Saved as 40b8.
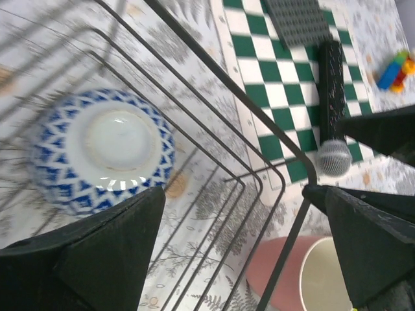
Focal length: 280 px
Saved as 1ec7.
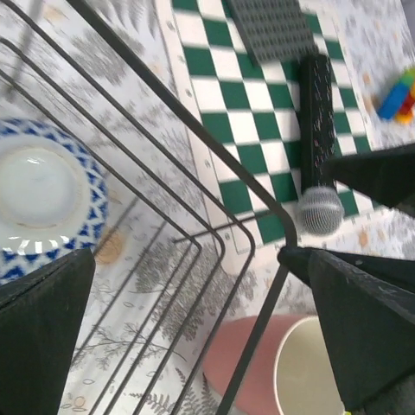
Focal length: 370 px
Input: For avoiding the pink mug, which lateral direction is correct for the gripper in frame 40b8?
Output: Left.
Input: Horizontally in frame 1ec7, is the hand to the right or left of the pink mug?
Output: Left.
